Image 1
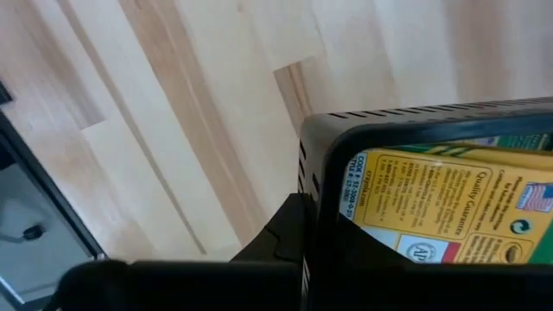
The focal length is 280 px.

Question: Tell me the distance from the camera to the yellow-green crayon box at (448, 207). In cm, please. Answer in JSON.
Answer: {"result_cm": 11.9}

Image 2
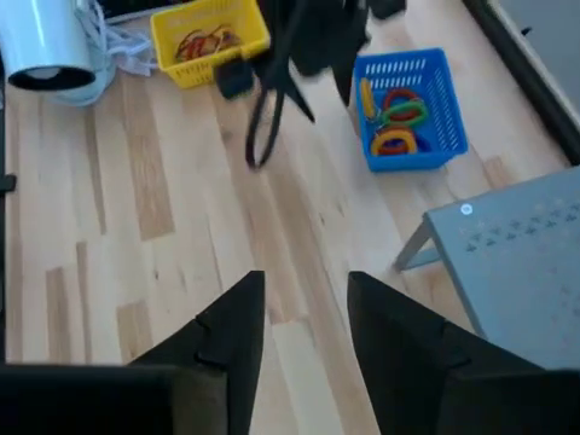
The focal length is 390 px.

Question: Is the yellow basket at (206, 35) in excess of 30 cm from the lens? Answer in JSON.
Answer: {"result": true}

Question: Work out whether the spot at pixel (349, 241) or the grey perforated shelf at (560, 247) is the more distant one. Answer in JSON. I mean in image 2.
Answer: {"result": "spot at pixel (349, 241)"}

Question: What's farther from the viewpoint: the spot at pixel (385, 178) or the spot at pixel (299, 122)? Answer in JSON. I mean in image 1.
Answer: {"result": "spot at pixel (299, 122)"}

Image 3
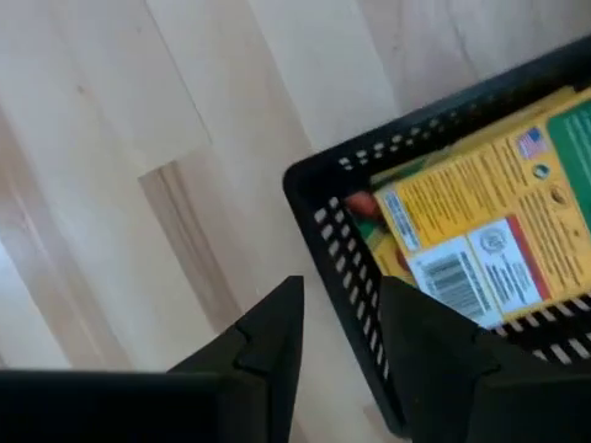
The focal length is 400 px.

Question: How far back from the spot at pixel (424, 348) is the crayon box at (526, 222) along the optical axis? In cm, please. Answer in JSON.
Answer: {"result_cm": 7.6}

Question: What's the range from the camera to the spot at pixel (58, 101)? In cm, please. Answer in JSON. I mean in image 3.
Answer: {"result_cm": 20.3}

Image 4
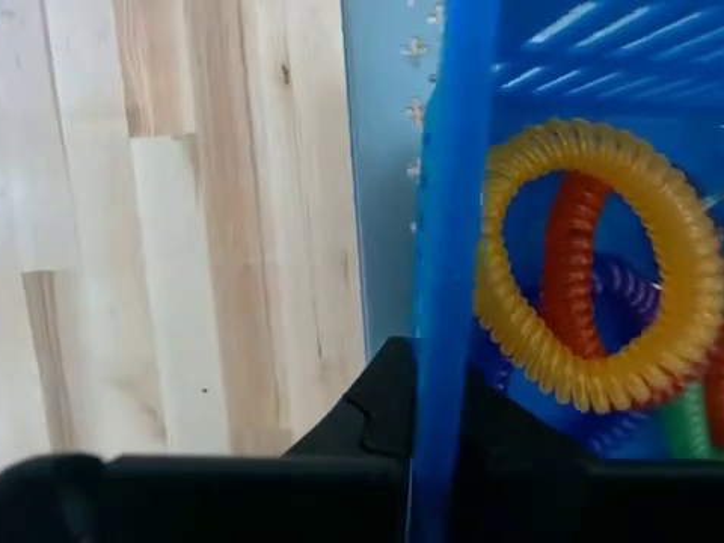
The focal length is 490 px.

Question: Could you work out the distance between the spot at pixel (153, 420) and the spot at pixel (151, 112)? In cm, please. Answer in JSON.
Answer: {"result_cm": 20.0}

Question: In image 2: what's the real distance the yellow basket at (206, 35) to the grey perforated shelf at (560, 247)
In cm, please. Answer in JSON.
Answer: {"result_cm": 53.5}

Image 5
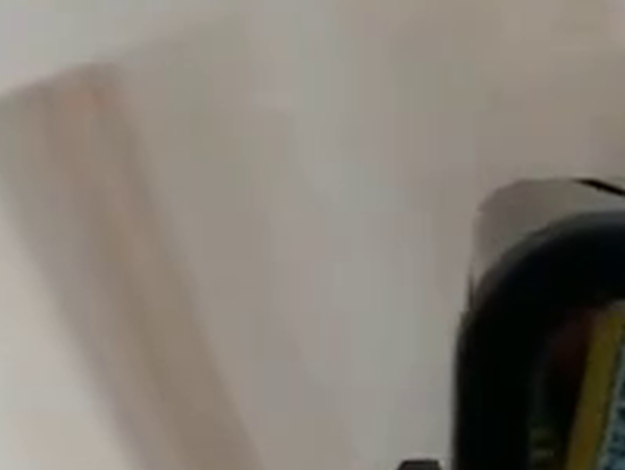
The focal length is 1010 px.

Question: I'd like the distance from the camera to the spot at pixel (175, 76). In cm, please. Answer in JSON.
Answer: {"result_cm": 13.6}

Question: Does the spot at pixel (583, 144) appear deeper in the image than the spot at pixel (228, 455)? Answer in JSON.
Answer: {"result": false}

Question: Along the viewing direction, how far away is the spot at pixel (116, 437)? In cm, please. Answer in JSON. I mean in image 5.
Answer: {"result_cm": 15.7}

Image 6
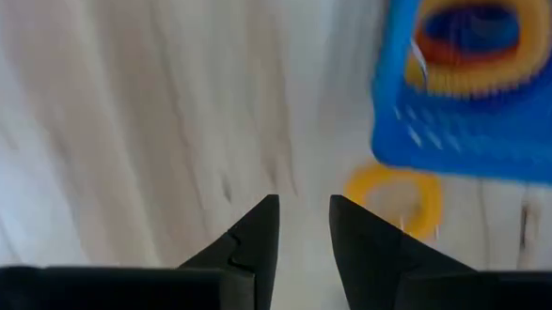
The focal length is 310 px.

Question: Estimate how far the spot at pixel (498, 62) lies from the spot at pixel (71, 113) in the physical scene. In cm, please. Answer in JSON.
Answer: {"result_cm": 19.7}

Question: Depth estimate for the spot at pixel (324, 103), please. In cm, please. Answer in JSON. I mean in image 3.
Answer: {"result_cm": 18.5}

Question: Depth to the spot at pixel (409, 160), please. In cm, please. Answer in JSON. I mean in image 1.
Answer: {"result_cm": 11.2}

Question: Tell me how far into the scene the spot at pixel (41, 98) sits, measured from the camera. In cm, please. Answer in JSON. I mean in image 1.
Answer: {"result_cm": 23.6}

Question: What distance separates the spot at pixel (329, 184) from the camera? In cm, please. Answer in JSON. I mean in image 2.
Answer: {"result_cm": 50.6}

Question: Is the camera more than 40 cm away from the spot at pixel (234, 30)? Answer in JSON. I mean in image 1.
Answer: {"result": false}

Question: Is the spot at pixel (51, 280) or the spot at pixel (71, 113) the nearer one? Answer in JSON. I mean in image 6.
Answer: {"result": "spot at pixel (51, 280)"}

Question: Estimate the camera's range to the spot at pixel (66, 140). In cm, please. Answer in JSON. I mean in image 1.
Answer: {"result_cm": 24.9}

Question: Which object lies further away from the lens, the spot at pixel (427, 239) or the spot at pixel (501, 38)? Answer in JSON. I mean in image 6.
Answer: {"result": "spot at pixel (427, 239)"}

